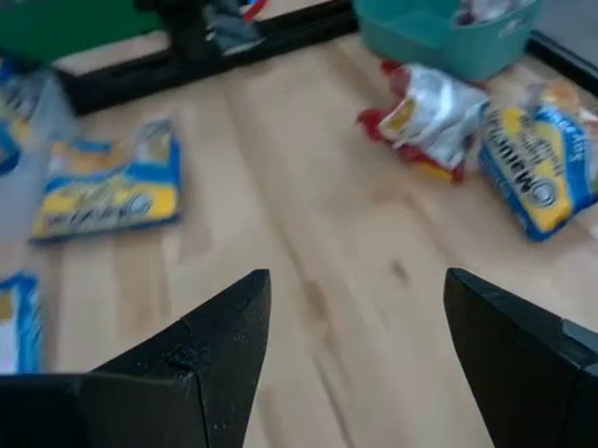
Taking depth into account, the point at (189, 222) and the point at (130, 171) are 2.8 in apart.
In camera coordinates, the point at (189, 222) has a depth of 14.8 in.
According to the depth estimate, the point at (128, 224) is 14.3 in from the camera.
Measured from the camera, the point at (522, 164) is 11.5 in away.
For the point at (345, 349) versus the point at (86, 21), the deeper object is the point at (86, 21).
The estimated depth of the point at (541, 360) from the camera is 2.5 in.
